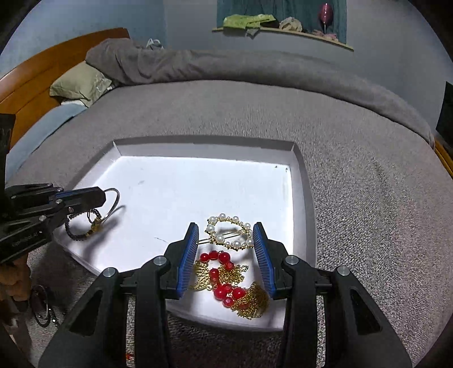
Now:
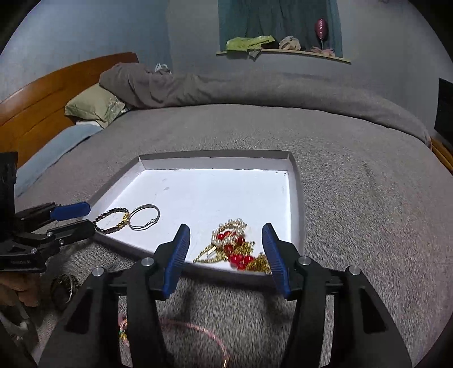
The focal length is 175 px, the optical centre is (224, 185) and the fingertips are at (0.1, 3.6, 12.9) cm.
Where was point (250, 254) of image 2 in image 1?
[239, 284]
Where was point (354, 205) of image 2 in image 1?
[366, 216]
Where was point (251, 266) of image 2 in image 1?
[241, 303]
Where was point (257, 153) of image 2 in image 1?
[253, 141]
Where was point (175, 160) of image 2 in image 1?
[156, 146]
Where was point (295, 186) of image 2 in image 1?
[301, 187]
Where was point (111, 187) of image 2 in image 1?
[82, 180]
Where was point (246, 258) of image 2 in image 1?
[236, 291]
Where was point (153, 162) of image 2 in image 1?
[130, 147]
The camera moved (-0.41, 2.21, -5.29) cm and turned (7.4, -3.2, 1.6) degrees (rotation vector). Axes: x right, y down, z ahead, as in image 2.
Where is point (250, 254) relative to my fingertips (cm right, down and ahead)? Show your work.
Match in image 1: (239, 284)
Lens distortion: too large to triangulate
Estimated depth ≈ 16.1 cm
Right of the camera ≈ 2.5 cm
Down from the camera ≈ 6.7 cm
Offset = (right, down, depth) - fingertips = (2.5, 6.7, 16.1) - (0.1, 3.6, 12.9) = (2.4, 3.1, 3.2) cm
Would closing now pinch that exact spot? no
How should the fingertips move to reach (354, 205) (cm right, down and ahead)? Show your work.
Match in image 1: (366, 216)
Lens distortion: too large to triangulate
Estimated depth ≈ 19.0 cm
Right of the camera ≈ 17.9 cm
Down from the camera ≈ 2.7 cm
Offset = (right, down, depth) - fingertips = (17.9, 2.7, 19.0) - (0.1, 3.6, 12.9) = (17.8, -0.9, 6.1) cm
Would closing now pinch that exact spot? no
